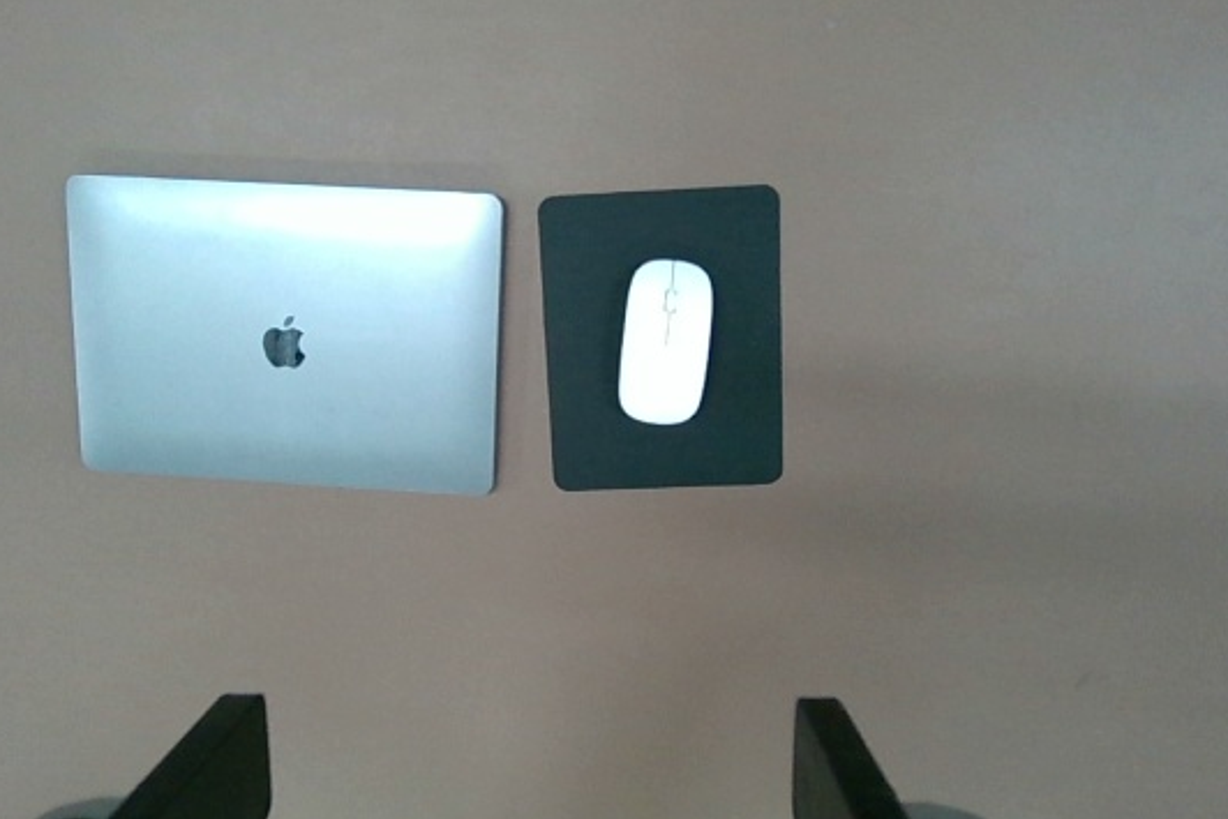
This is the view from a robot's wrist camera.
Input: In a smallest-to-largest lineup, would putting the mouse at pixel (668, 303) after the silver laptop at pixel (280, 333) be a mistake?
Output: yes
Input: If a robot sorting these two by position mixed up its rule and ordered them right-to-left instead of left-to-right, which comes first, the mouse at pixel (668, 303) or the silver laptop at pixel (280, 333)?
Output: the mouse
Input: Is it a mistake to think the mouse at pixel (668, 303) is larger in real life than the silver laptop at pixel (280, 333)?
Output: yes
